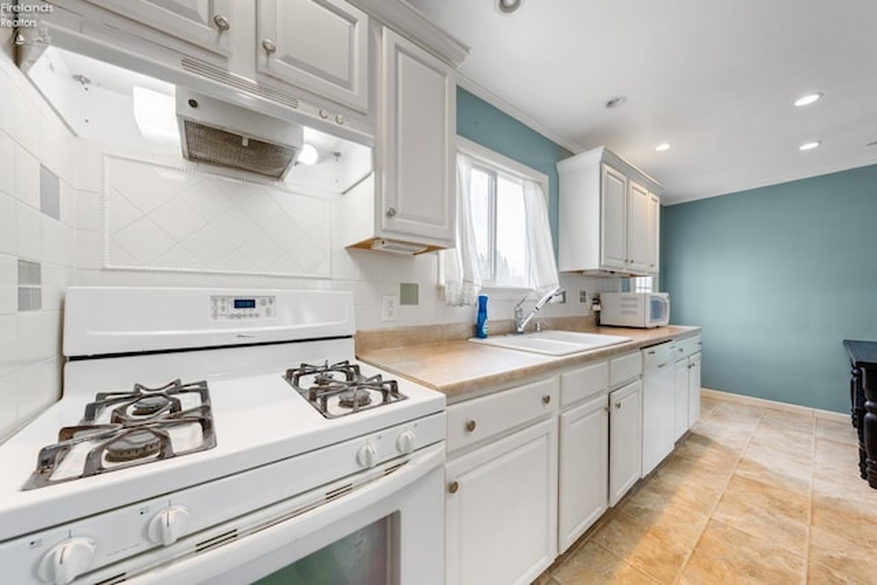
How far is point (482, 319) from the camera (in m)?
1.882
